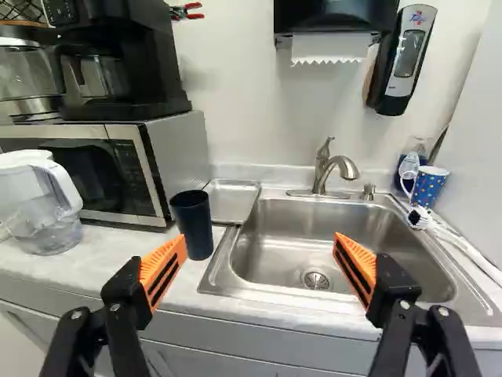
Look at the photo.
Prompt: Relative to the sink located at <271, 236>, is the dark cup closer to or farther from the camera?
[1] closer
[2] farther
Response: [1]

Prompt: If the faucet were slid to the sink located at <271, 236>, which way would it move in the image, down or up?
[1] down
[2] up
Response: [1]

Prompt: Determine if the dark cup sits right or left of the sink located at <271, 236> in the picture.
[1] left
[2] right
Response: [1]

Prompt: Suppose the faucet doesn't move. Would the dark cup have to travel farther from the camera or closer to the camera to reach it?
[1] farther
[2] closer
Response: [1]

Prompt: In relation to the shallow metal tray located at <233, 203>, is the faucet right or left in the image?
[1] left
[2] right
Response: [2]

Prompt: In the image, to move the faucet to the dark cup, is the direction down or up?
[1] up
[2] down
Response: [2]

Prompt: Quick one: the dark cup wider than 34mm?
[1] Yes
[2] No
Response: [1]

